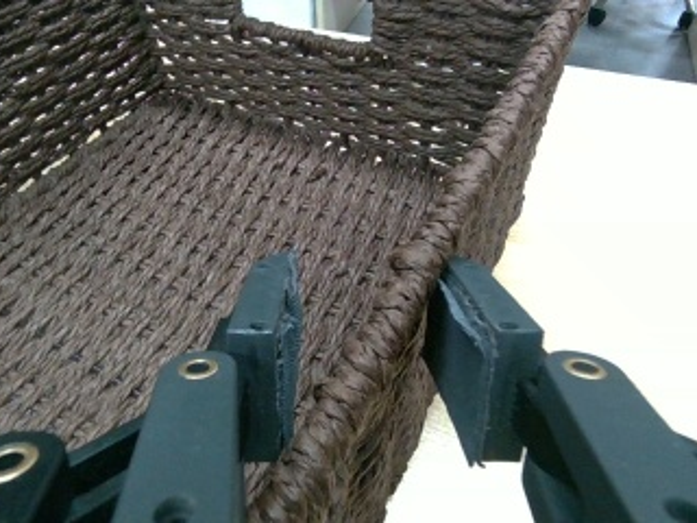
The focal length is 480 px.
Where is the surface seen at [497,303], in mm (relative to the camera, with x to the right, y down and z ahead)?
(24, 7, 76)

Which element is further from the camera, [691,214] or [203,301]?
[691,214]

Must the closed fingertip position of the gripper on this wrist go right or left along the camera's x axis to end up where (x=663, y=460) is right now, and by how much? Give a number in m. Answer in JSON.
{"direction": "right", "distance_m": 0.031}

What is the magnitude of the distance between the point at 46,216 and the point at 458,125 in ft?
0.699

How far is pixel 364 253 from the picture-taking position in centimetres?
22.0

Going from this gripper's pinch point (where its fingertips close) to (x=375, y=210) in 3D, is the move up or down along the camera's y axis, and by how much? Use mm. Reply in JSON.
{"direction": "up", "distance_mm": 32}

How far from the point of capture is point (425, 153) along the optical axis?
0.242 m

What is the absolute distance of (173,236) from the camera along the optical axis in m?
0.230

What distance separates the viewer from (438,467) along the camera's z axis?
0.185 meters

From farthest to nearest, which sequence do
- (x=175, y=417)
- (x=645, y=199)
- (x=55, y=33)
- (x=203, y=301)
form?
(x=645, y=199)
(x=55, y=33)
(x=203, y=301)
(x=175, y=417)

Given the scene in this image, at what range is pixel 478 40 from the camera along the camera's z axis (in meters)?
0.203

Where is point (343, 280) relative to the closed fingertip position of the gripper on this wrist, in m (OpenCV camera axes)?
(-0.006, 0.002, 0.098)

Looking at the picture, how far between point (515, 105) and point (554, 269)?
0.148 m

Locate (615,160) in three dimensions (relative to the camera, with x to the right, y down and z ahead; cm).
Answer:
(16.5, -6.3, 30.1)

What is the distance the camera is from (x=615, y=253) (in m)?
0.253

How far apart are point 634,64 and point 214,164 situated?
1679 mm

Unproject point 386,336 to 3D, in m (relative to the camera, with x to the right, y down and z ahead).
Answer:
(0.006, 0.012, 0.079)

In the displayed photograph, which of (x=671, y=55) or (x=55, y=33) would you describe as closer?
(x=55, y=33)

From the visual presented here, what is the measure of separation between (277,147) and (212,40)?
0.232 feet

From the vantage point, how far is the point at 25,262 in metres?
0.221

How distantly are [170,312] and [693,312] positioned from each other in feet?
0.793

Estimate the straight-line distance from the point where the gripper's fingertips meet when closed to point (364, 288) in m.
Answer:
0.096

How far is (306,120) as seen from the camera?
0.264 meters

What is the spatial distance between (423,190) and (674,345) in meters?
0.133

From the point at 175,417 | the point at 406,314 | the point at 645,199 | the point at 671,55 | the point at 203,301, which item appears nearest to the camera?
the point at 175,417

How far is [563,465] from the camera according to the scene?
2.49 inches
